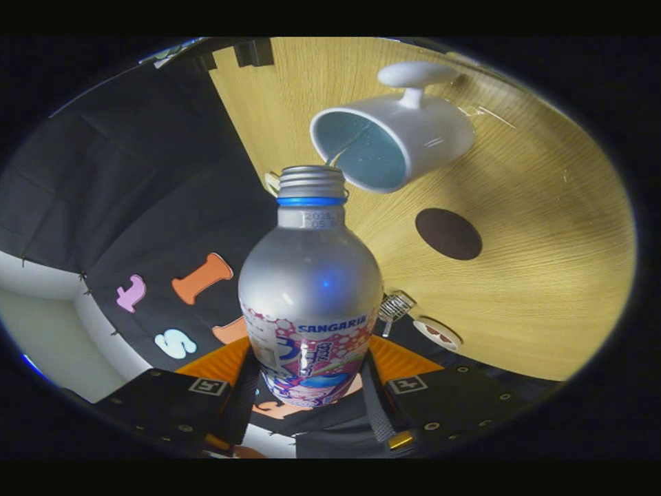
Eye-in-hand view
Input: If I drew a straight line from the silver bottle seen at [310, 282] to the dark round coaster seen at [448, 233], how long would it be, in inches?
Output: Approximately 7.0 inches.
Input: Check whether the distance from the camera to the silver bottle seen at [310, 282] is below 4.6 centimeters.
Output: No.
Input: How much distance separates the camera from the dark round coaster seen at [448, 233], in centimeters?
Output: I'd say 19.8 centimeters.
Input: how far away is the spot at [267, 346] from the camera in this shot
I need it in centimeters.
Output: It's 8.2 centimeters away.
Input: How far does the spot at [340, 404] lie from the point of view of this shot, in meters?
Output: Around 0.703 meters.
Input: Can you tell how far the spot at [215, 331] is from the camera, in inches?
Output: Depth: 27.1 inches.
